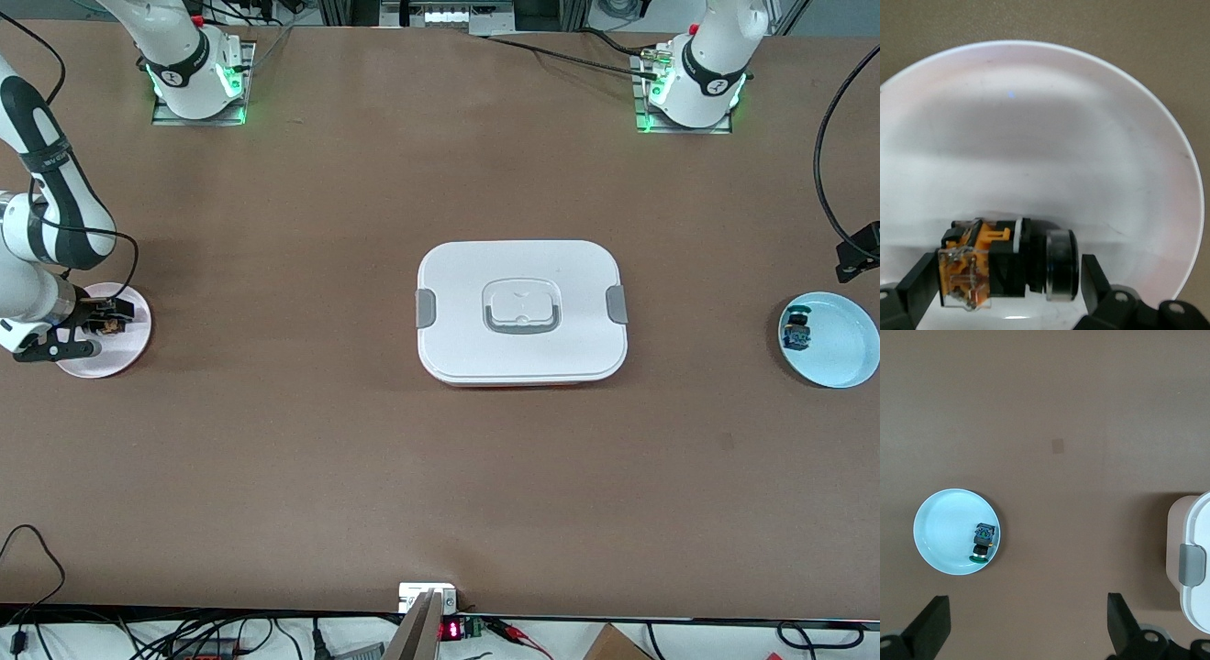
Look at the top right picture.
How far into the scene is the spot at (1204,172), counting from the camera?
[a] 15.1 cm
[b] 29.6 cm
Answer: a
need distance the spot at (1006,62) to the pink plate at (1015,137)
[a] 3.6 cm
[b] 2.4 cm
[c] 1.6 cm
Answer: a
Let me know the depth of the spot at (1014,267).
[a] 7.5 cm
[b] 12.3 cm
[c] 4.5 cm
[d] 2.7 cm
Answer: b
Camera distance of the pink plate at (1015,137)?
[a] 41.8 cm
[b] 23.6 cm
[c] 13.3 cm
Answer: c
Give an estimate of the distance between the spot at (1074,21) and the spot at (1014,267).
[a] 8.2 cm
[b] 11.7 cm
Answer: b
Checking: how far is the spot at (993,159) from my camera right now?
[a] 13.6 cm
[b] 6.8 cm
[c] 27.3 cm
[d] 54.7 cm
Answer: a
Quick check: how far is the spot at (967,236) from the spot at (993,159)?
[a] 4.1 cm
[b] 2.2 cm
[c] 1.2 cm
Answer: a
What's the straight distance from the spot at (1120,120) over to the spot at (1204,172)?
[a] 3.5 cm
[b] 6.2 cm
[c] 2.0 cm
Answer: b
